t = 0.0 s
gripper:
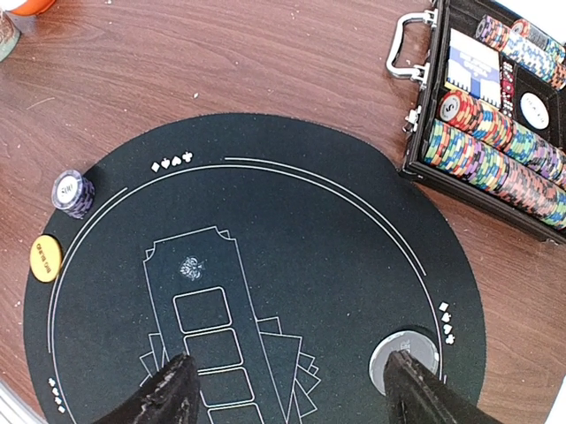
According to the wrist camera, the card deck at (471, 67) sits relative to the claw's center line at 5 inches up.
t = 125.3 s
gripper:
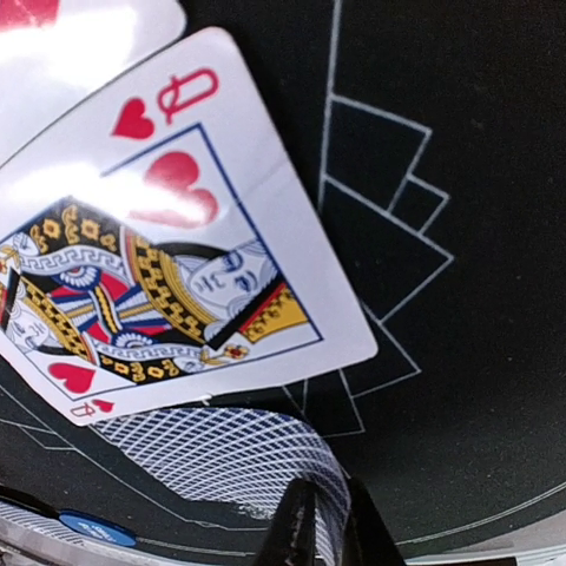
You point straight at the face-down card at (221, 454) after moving 1 inch to the left and 0 inches up.
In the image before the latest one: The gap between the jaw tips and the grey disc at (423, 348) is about 7 inches.
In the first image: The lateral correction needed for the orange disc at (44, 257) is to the left.
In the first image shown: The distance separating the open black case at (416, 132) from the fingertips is 8 inches.
